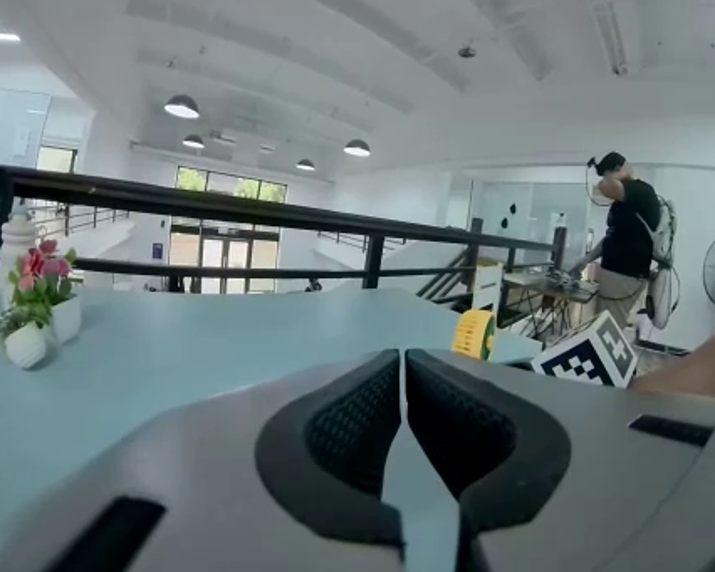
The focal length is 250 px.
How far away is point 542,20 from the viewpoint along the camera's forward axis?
131.3 centimetres

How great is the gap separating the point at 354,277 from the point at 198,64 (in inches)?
194.52

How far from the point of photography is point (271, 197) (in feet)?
21.191

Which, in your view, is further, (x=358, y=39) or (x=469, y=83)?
(x=469, y=83)

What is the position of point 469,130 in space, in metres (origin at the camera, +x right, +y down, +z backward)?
(1.914, -2.674, -3.534)

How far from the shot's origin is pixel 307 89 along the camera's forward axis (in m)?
3.854

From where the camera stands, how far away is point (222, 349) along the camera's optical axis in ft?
1.488

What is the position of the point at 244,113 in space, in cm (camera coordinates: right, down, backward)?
(-270.2, -369.3, -466.2)

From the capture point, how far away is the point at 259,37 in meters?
2.521

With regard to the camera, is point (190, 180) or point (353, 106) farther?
point (190, 180)

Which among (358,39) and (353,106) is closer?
(358,39)

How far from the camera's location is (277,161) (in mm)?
5957

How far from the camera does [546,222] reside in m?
4.034

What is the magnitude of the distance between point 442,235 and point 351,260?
4.964m

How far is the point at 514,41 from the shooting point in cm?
173.2

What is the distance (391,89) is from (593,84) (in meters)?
3.398

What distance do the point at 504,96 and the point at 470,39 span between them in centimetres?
134.8
